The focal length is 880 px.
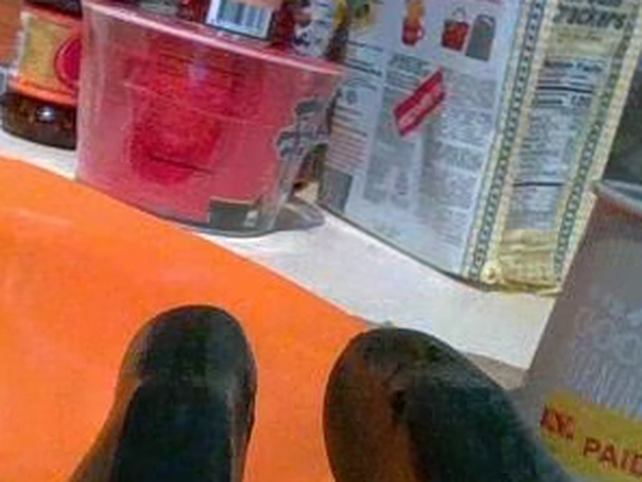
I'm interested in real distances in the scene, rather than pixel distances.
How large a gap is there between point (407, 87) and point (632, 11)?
0.361 feet

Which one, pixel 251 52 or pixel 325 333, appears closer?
pixel 325 333

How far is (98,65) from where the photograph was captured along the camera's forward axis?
39.9 centimetres

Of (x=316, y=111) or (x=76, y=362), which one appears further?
(x=316, y=111)

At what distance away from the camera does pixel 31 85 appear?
1.573 ft

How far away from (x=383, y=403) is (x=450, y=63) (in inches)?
14.73

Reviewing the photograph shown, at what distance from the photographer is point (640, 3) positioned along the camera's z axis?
429 mm

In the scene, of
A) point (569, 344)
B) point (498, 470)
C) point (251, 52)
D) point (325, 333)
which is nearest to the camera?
point (498, 470)

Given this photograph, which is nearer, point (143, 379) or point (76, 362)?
point (143, 379)

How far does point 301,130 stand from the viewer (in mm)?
408

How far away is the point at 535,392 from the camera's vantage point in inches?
8.86

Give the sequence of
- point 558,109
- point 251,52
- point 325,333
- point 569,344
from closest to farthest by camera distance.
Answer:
point 569,344, point 325,333, point 251,52, point 558,109

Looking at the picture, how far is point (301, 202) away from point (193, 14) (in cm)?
14.2

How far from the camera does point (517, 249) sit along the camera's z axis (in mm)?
452

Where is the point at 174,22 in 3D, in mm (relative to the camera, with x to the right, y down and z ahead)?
(-67, -99, 398)

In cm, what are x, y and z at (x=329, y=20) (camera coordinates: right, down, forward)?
(0.4, -12.9, 52.4)

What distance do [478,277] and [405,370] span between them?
362 mm

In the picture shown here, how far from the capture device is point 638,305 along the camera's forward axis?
19.8 cm

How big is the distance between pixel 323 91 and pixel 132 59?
0.283 ft

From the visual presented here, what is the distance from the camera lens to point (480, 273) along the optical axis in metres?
0.44

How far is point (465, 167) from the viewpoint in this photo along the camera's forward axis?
43.9cm

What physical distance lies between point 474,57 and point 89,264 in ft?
0.73

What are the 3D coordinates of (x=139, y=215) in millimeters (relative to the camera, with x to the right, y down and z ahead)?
(-71, -10, 337)
